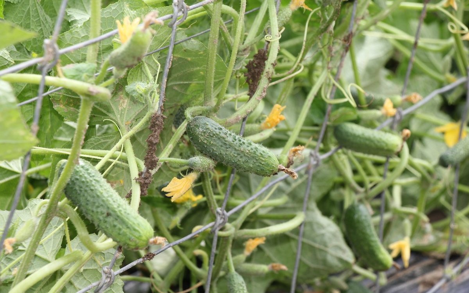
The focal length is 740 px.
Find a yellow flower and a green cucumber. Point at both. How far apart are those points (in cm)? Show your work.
Yellow flower: at (179, 185), depth ≈ 70.3 cm
Green cucumber: at (230, 147), depth ≈ 70.7 cm
Offset across the image ≈ 6.0 cm
Depth offset = 70.7 - 70.3 = 0.4 cm
Straight-line distance = √(offset across the image² + depth offset²) = √(6.0² + 0.4²) = 6.0 cm
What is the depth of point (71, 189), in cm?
63.2
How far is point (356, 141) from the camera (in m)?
0.939
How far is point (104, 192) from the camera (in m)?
0.632
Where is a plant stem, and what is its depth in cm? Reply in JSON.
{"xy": [56, 189], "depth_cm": 62.4}
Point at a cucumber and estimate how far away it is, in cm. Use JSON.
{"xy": [106, 207], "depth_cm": 62.5}
